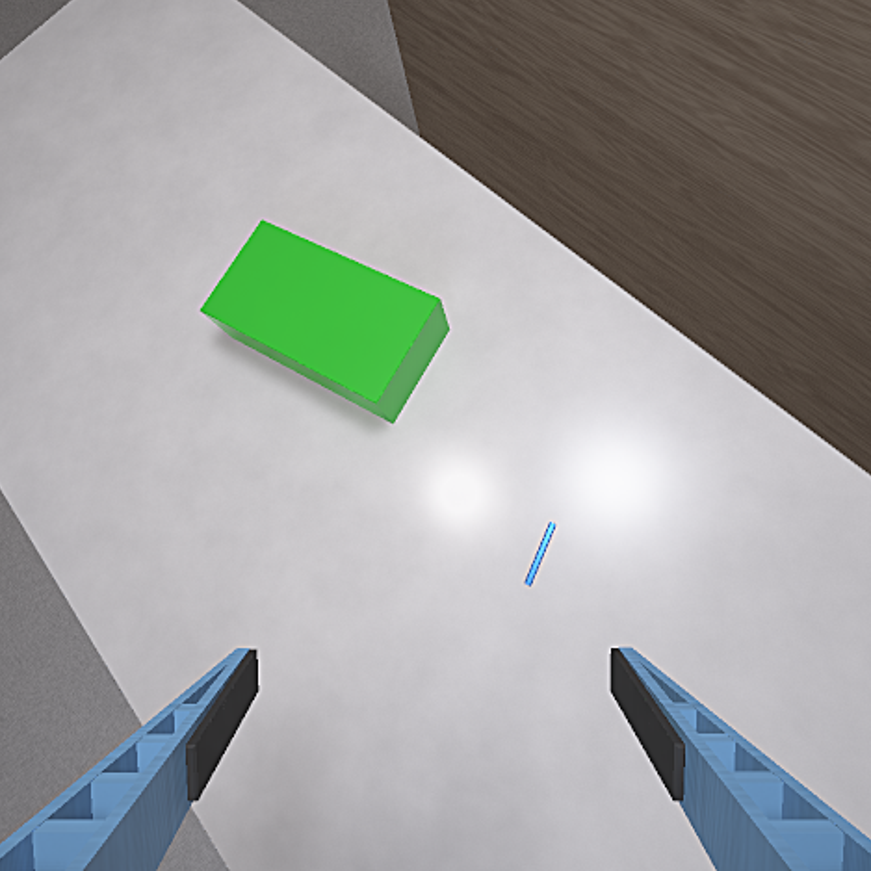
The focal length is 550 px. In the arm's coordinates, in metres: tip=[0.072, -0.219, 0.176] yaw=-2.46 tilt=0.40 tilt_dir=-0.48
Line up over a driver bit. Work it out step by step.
Driver bit: at (539, 554)
Spot straight below the gripper: (493, 614)
Gap right in the picture ≈ 0.035 m
Gap up in the picture ≈ 0.041 m
Picture right, in the arm's axes = (cos(yaw), sin(yaw)) = (cos(-2.46), sin(-2.46)) = (-0.777, -0.630)
Picture up, in the arm's axes = (-sin(yaw), cos(yaw)) = (0.630, -0.777)
Move = gap right × picture right + gap up × picture up = 0.035 × (-0.777, -0.630) + 0.041 × (0.630, -0.777) = (-0.001, -0.054) m
Target = tip + move = (0.072, -0.219) + (-0.001, -0.054) = (0.071, -0.273) m
Length of the move = √((-0.001)² + (-0.054)²) = 0.054 m
Already lined up (within 0.02 m)? 0.054 ≥ 0.02, so no
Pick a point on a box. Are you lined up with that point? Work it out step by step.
Box: at (329, 318)
Spot straight below the gripper: (493, 614)
Gap right in the picture ≈ -0.114 m
Gap up in the picture ≈ 0.218 m
Picture right, in the arm's axes = (cos(yaw), sin(yaw)) = (cos(-2.46), sin(-2.46)) = (-0.777, -0.630)
Picture up, in the arm's axes = (-sin(yaw), cos(yaw)) = (0.630, -0.777)
Move = gap right × picture right + gap up × picture up = -0.114 × (-0.777, -0.630) + 0.218 × (0.630, -0.777) = (0.226, -0.098) m
Target = tip + move = (0.072, -0.219) + (0.226, -0.098) = (0.298, -0.317) m
Length of the move = √(0.226² + (-0.098)²) = 0.246 m
Lined up (within 0.02 m)? 0.246 ≥ 0.02, so no
